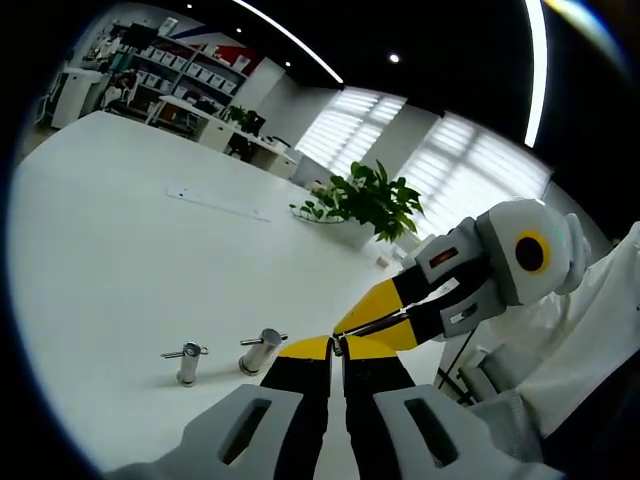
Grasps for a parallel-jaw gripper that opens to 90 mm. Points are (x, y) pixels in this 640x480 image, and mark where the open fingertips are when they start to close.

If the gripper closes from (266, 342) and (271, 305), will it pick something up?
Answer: No

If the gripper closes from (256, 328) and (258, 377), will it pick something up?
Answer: Yes

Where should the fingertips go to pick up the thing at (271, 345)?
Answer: [[254, 338], [263, 366]]

